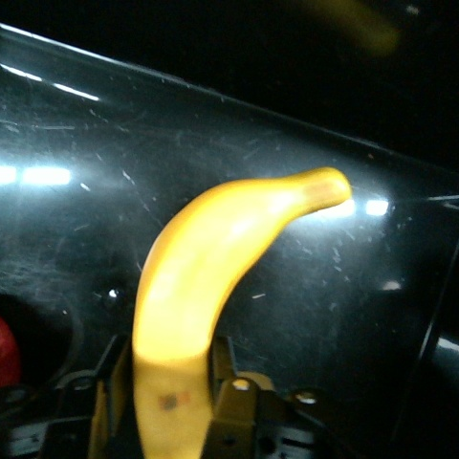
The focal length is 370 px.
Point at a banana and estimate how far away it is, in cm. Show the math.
Pixel: (213, 241)
Edge pixels: (136, 419), (275, 178)
Size in pixels = √((275 − 136)² + (419 − 178)²) = 278 px
Physical size ≈ 10.5 cm
Depth = focal length × physical size / size in pixels = 370 × 10.5 / 278 = 14.0 cm
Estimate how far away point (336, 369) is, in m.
0.178
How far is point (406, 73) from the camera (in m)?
0.128
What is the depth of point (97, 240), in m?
0.178
